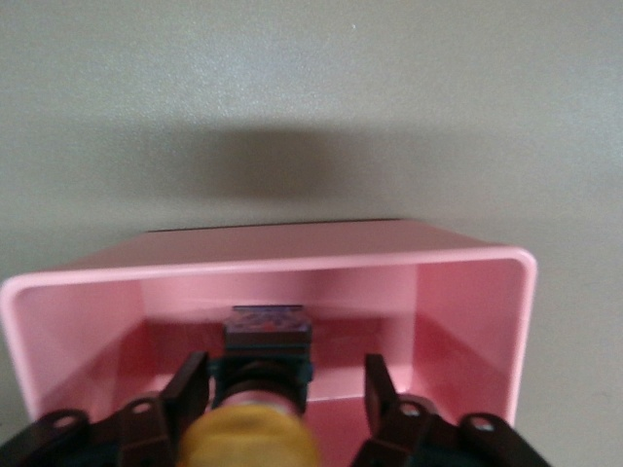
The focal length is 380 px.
distance camera the pink box at (292, 262)
(A) 22.8 cm
(B) 10.5 cm
Answer: (B) 10.5 cm
how far away is the yellow button at (250, 438) from the camera in this shot
(A) 3.2 cm
(B) 9.9 cm
(C) 5.6 cm
(D) 1.8 cm
Answer: (B) 9.9 cm
How far from the camera would you say pixel (428, 56) is?
(A) 16.3 cm
(B) 8.2 cm
(C) 32.3 cm
(D) 63.9 cm
Answer: (A) 16.3 cm
